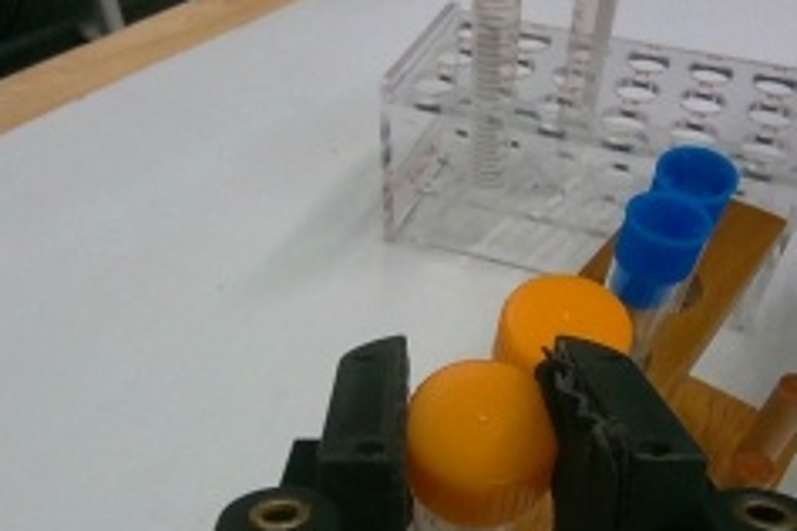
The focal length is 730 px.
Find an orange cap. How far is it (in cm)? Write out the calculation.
Pixel: (482, 448)
Edges: (482, 361), (482, 525)
Span in pixels = 525 − 361 = 164 px
Actual span ≈ 2.1 cm
Depth = focal length × actual span / span in pixels = 730 × 2.1 / 164 = 9.3 cm
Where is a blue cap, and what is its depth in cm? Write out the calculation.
Pixel: (664, 233)
Edges: (619, 233), (691, 269)
Span in pixels = √((691 − 619)² + (269 − 233)²) = 80 px
Actual span ≈ 1.5 cm
Depth = focal length × actual span / span in pixels = 730 × 1.5 / 80 = 13.7 cm
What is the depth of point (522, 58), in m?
0.29
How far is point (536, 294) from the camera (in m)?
0.10
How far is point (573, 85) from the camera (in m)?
0.28
